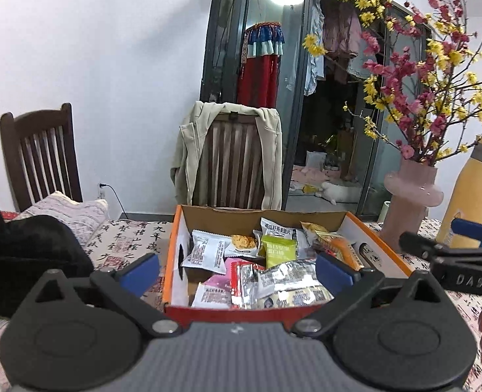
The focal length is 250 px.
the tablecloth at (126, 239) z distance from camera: 40cm
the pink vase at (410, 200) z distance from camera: 40cm
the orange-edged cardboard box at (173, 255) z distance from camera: 27cm
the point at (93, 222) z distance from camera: 41cm
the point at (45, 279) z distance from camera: 7cm
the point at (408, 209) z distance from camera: 42cm
